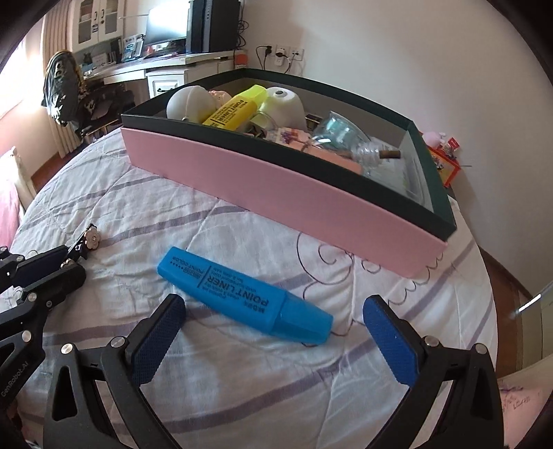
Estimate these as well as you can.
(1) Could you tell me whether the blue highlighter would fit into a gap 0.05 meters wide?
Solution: Yep
